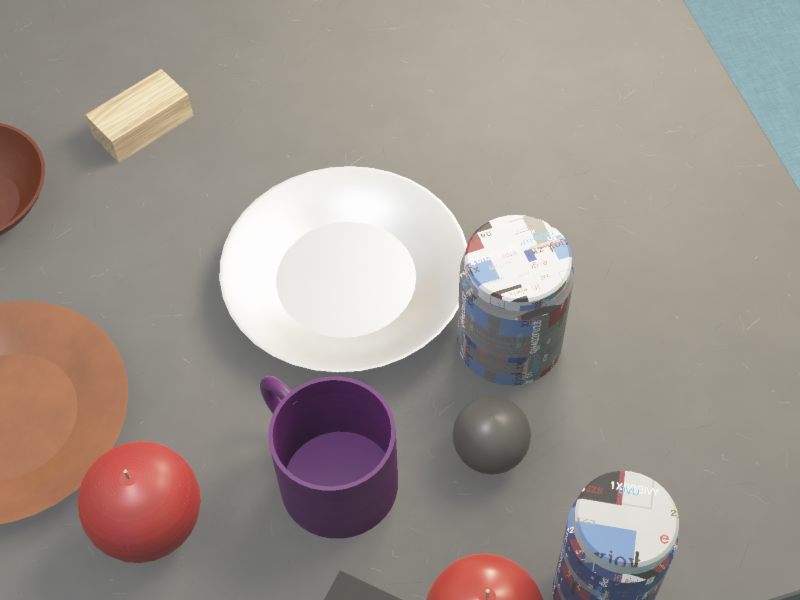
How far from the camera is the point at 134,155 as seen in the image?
3.559 feet

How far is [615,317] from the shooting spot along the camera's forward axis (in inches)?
38.70

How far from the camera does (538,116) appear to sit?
1.10 meters

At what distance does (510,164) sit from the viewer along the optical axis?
1.07 meters

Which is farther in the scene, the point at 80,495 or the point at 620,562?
the point at 80,495

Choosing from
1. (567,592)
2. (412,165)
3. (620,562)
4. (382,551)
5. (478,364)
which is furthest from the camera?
(412,165)

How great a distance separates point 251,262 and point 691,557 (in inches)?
16.17

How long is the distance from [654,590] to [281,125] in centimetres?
53.8

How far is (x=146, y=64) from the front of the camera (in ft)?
3.75

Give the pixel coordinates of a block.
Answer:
(139, 115)

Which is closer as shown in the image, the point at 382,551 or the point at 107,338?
the point at 382,551

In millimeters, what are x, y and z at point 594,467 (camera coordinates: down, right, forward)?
(124, 144, 912)

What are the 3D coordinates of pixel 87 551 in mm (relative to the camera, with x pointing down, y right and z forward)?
(180, -224, 884)

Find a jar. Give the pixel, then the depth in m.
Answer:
[514, 299], 0.853 m

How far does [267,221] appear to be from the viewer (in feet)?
3.35

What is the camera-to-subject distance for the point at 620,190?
1053 millimetres

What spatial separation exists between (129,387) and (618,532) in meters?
0.41

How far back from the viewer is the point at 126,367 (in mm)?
967

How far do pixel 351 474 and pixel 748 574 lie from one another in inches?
11.42
